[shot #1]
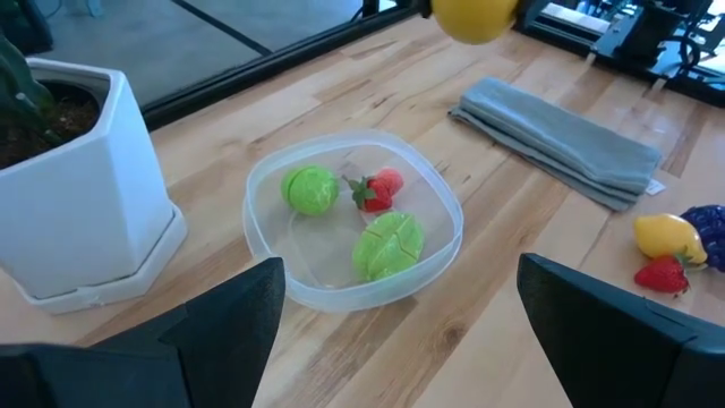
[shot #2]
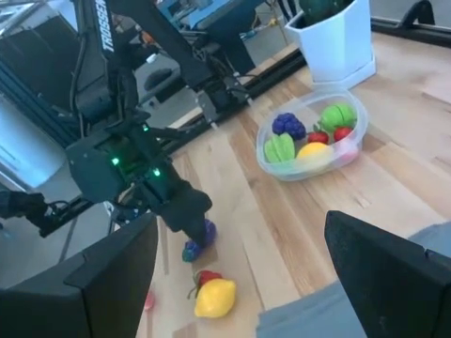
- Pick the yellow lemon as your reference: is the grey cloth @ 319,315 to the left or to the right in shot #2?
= right
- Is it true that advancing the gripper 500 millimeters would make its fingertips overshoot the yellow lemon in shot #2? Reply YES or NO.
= YES.
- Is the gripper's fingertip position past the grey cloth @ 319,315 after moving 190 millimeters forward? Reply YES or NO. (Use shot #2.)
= YES.
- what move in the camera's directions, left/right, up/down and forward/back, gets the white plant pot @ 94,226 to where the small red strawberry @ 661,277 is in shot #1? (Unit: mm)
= right: 437, down: 48, forward: 76
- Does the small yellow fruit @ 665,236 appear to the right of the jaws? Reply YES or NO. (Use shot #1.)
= YES.
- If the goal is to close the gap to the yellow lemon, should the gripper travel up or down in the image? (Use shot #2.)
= down
